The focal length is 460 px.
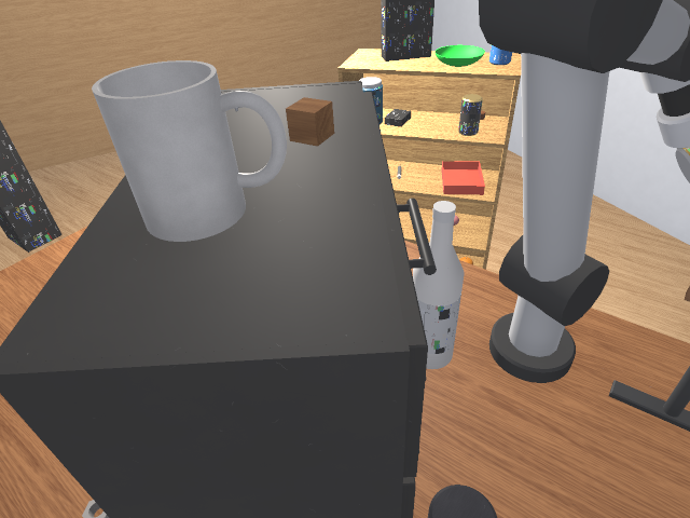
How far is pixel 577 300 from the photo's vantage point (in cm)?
63.7

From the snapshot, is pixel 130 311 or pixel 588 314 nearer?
pixel 130 311

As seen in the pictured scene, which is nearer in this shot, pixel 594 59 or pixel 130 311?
pixel 130 311

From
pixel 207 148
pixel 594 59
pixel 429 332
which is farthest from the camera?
pixel 429 332

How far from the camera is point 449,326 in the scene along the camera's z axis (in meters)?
0.717

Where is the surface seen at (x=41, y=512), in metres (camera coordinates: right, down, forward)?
(-0.417, 0.347, 0.626)

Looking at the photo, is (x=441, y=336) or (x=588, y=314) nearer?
(x=441, y=336)

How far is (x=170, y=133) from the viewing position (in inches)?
10.29

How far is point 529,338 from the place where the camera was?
725 mm

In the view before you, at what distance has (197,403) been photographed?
244 mm

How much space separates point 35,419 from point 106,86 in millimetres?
197

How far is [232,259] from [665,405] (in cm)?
70.4

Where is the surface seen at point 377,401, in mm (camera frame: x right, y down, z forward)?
(18, 78, 248)

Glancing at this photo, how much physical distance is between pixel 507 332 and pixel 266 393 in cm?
63.4

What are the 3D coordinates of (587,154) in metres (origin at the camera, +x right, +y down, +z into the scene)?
(0.255, -0.110, 0.481)

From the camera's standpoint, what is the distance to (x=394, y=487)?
0.310 m

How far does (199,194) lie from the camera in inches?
11.41

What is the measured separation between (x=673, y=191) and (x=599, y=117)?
2.449 m

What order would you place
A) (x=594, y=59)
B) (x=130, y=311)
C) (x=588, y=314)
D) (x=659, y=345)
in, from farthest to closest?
(x=588, y=314) → (x=659, y=345) → (x=594, y=59) → (x=130, y=311)

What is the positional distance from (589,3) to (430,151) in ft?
4.997

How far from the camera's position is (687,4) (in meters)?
0.618

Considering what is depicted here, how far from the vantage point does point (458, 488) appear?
514mm

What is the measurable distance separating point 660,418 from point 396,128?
3.985ft
